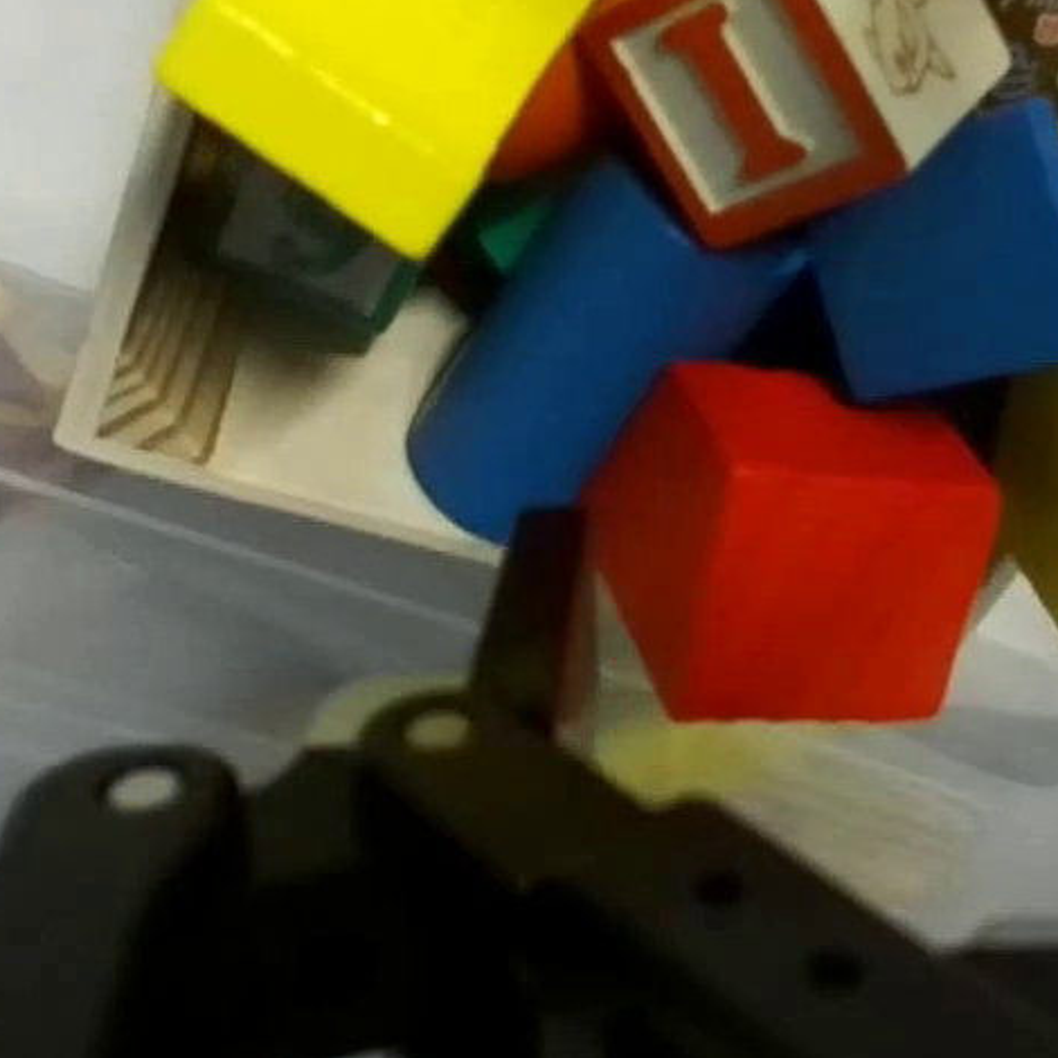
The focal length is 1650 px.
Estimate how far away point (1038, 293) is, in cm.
18.3
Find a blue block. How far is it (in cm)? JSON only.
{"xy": [969, 259], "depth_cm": 18.7}
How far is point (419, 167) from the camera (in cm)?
15.5
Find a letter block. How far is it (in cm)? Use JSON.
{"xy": [734, 82], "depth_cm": 17.5}
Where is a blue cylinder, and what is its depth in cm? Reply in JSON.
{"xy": [602, 352], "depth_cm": 20.4}
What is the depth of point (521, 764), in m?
0.111
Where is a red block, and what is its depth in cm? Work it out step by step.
Position in the image: (795, 543)
Edges: (793, 374), (793, 721)
Size in the image = 721 - 374 = 347 px
True size ≈ 4.2 cm
Distance from the camera = focal length × true size / size in the image = 1650 × 4.2 / 347 = 20.0 cm
